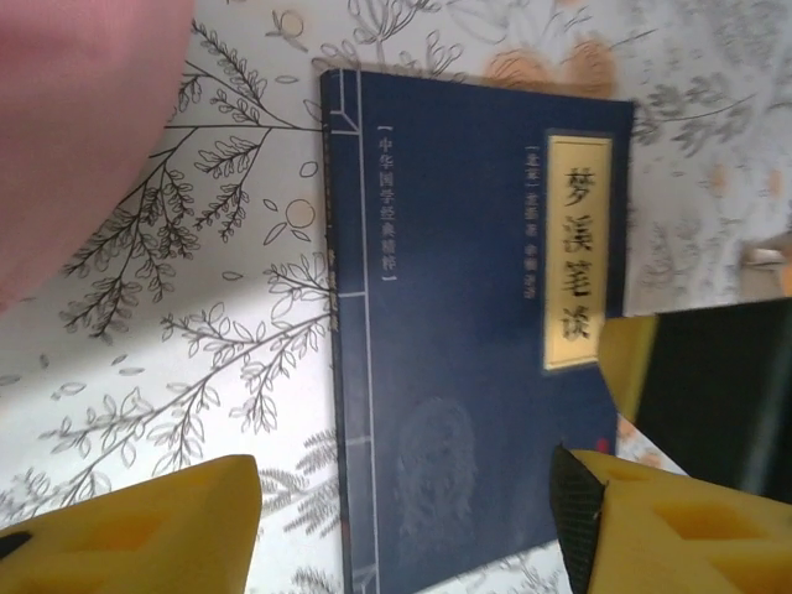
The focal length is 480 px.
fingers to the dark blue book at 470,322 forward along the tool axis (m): 0.08
